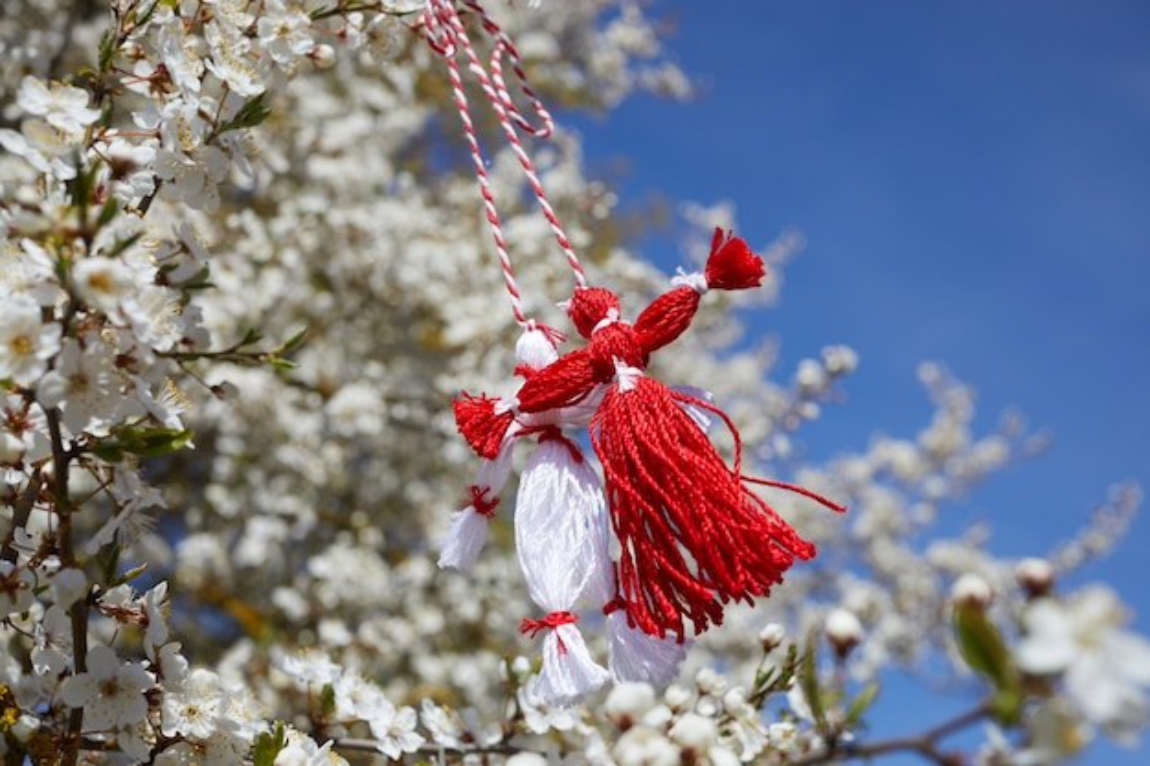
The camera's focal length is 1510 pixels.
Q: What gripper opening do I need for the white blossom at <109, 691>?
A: 2.1 cm
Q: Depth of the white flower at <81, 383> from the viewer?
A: 34.2 cm
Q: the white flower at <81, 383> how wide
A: 2.3 cm
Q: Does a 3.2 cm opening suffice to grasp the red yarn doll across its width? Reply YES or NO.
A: NO
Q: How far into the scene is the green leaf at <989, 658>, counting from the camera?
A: 26.6 cm
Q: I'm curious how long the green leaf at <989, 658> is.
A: 2.3 cm
